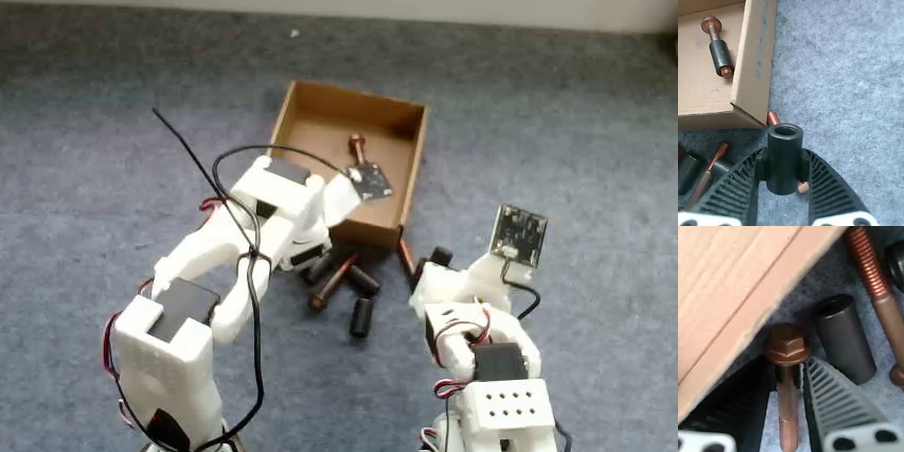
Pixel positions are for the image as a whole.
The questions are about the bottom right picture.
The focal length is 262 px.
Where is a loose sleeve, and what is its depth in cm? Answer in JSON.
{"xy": [843, 338], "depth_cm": 10.1}
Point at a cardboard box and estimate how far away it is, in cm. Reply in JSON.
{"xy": [785, 288], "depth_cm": 5.4}
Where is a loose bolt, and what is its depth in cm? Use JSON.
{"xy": [889, 311], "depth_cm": 10.3}
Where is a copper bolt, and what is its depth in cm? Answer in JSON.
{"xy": [787, 347], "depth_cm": 10.4}
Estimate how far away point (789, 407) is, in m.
0.12
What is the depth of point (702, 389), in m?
0.07
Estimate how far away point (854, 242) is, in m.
0.10
